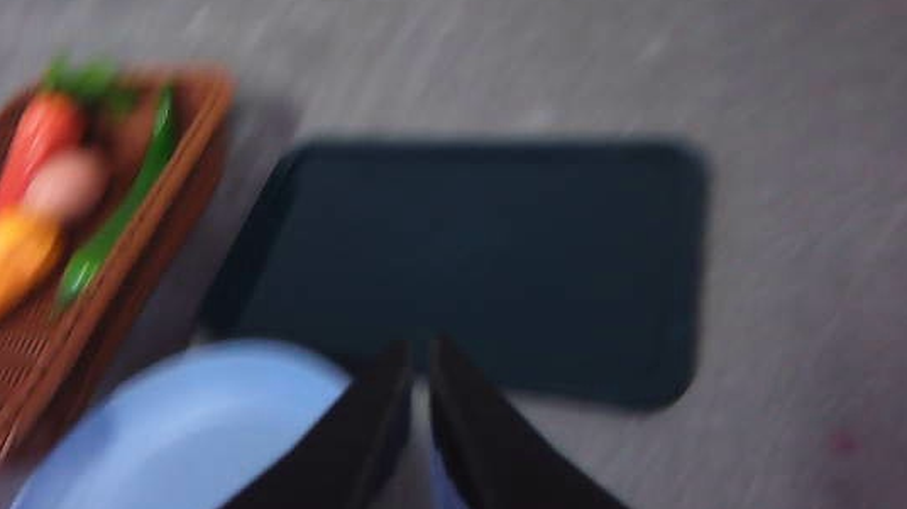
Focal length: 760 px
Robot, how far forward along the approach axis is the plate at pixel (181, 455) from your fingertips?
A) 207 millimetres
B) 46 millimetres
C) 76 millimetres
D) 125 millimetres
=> A) 207 millimetres
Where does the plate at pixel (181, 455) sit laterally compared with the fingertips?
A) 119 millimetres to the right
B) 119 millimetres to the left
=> B) 119 millimetres to the left
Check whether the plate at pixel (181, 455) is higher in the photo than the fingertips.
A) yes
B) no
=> B) no
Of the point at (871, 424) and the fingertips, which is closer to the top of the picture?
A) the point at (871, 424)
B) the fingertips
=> B) the fingertips
